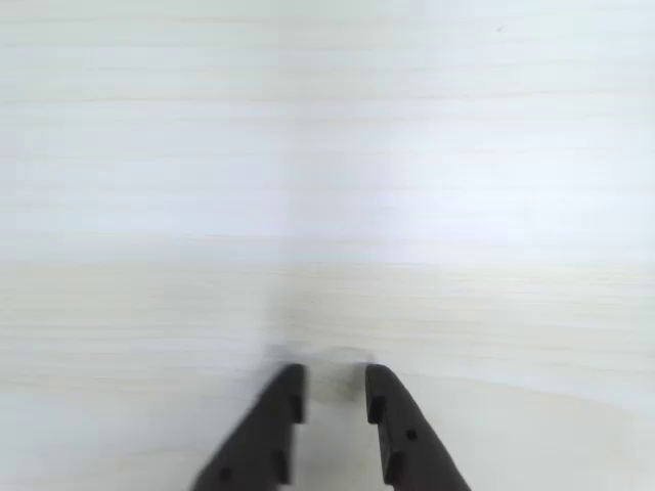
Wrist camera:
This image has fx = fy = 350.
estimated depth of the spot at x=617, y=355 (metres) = 0.123
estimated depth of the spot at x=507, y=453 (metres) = 0.126
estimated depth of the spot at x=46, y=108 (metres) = 0.135
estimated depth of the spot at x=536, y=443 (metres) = 0.125
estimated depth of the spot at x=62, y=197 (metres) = 0.135
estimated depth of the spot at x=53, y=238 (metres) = 0.135
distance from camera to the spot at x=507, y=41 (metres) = 0.122
